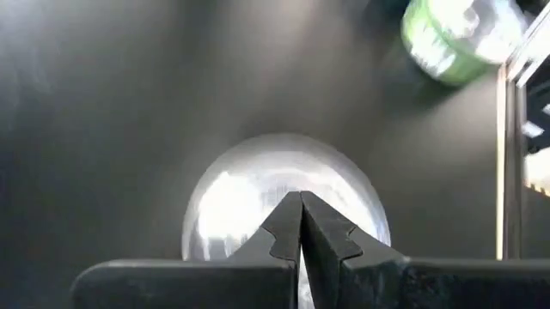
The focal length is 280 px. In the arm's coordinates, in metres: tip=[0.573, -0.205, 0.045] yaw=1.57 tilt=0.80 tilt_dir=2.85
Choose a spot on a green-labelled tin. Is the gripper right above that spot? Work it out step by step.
Green-labelled tin: pixel (455, 34)
Going straight down, the gripper lands at: (271, 226)
Gap right in the picture ≈ 0.129 m
Gap up in the picture ≈ 0.137 m
Picture right, in the arm's axes = (cos(yaw), sin(yaw)) = (cos(1.57), sin(1.57)) = (0.001, 1.000)
Picture up, in the arm's axes = (-sin(yaw), cos(yaw)) = (-1.000, 0.001)
Move = gap right × picture right + gap up × picture up = 0.129 × (0.001, 1.000) + 0.137 × (-1.000, 0.001) = (-0.137, 0.129) m
Target = tip + move = (0.573, -0.205) + (-0.137, 0.129) = (0.436, -0.076) m
Length of the move = √((-0.137)² + 0.129²) = 0.188 m
Lined up (within 0.02 m)? 0.188 ≥ 0.02, so no
